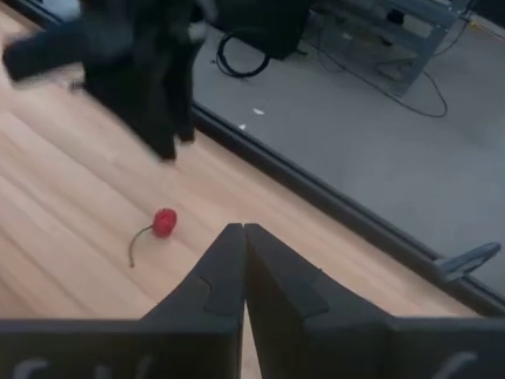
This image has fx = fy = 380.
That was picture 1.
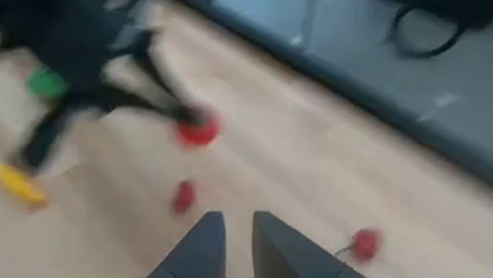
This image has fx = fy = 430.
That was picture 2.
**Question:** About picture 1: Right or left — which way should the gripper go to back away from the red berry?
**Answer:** right

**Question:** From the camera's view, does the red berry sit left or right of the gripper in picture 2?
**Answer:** right

